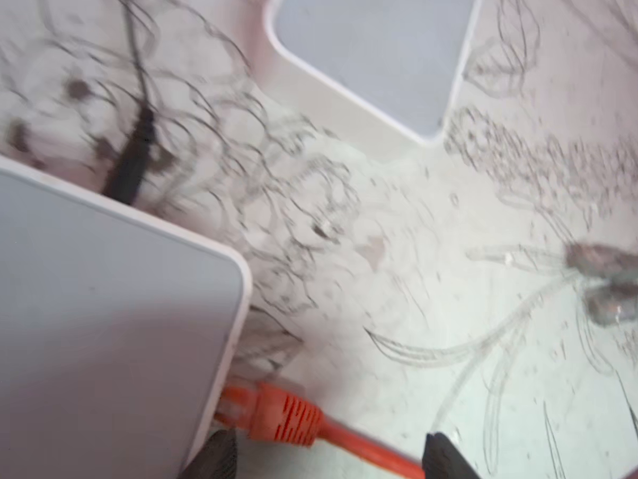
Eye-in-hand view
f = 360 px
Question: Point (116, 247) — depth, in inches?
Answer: 3.4 in

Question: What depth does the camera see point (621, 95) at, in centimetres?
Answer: 20.5 cm

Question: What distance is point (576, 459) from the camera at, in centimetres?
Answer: 15.7 cm

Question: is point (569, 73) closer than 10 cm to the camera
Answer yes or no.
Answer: no

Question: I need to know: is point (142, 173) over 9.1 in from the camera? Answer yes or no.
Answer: no

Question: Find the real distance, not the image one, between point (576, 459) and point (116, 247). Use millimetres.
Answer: 201 mm

